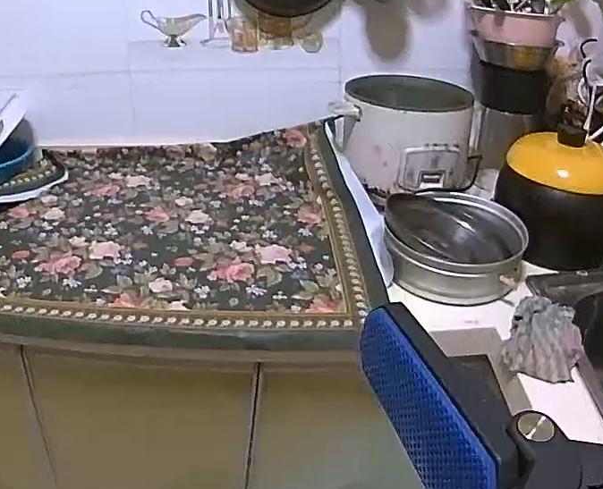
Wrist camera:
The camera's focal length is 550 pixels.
How far off is the spot at [189, 368] from whoever took this picture (mm)? Leave out the unit.
689
quick q: the spot at [458, 451] under 200 millimetres from the cam?
yes
Checking: how far is the spot at [245, 375] from my camera right now (mm)? Leave out the unit.
700
I want to know how far the spot at [160, 17] is from the camera. Report lengths in mm. Leave out the unit.
955
Tell me how far into the scene the spot at [122, 127] sits, measured from the camera. Report lengths in mm. Leave out the unit.
1060
depth from camera for the spot at [489, 151]
Report lengths in mm. Leave out the unit.
1004
Please determine how far apart the spot at [122, 127] and the spot at [458, 451] are. Report lengths in mm. Leave out the unit.
1079
How far does the camera sit from the spot at [52, 57] (mm)? Leave out the unit.
968
